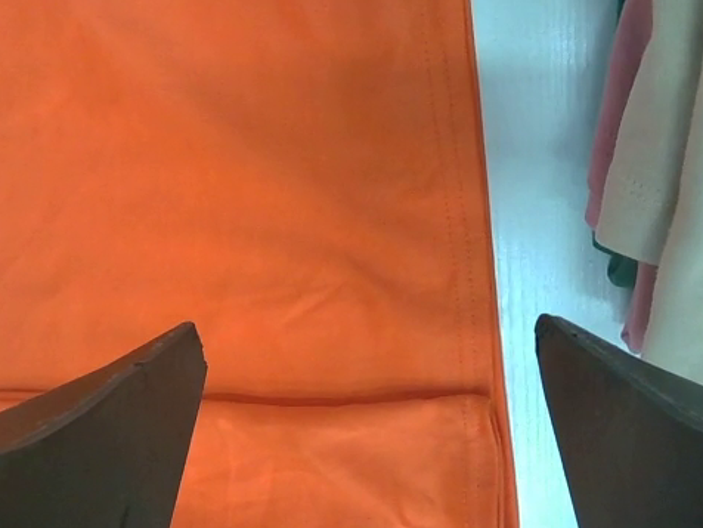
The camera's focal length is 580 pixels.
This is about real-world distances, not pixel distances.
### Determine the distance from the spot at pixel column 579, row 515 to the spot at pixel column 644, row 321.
9.2 cm

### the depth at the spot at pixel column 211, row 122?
24.8 cm

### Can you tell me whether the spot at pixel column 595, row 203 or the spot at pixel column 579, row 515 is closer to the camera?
The spot at pixel column 579, row 515

